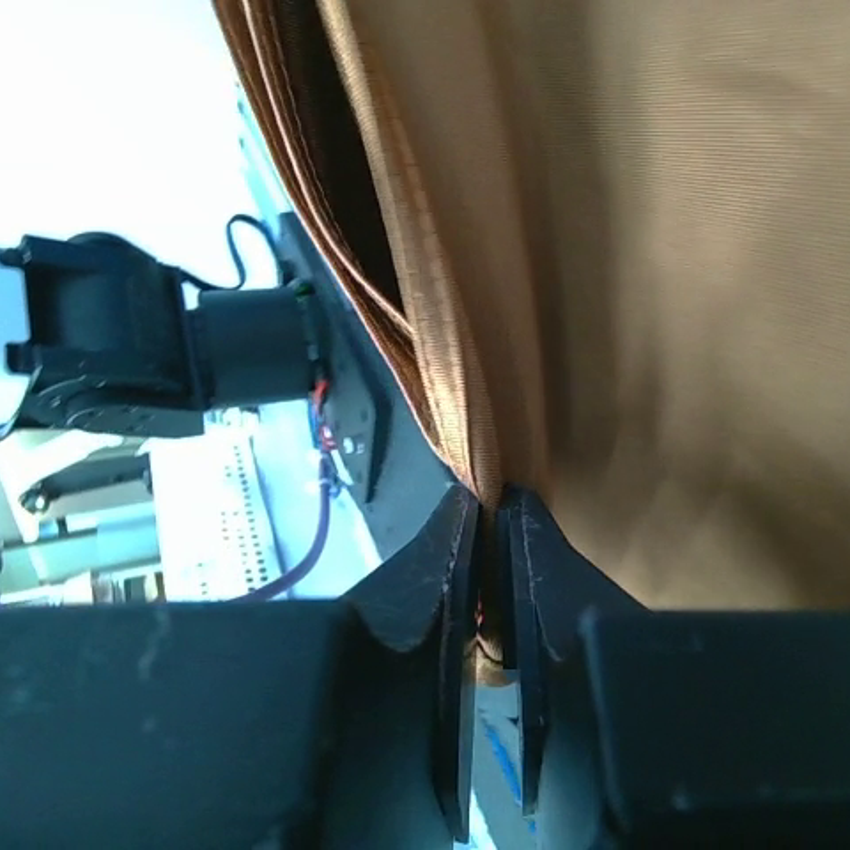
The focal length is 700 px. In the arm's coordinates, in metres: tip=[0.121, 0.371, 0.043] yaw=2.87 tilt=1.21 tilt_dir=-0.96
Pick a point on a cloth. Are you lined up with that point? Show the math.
Cloth: pixel (732, 257)
Where the gripper would land, going straight down: (613, 488)
Gap right in the picture ≈ 0.036 m
Gap up in the picture ≈ 0.053 m
Picture right, in the arm's axes = (cos(yaw), sin(yaw)) = (cos(2.87), sin(2.87)) = (-0.963, 0.268)
Picture up, in the arm's axes = (-sin(yaw), cos(yaw)) = (-0.268, -0.963)
Move = gap right × picture right + gap up × picture up = 0.036 × (-0.963, 0.268) + 0.053 × (-0.268, -0.963) = (-0.049, -0.041) m
Target = tip + move = (0.121, 0.371) + (-0.049, -0.041) = (0.072, 0.330) m
Distance to move = √((-0.049)² + (-0.041)²) = 0.064 m
Lined up (within 0.02 m)? 0.064 ≥ 0.02, so no
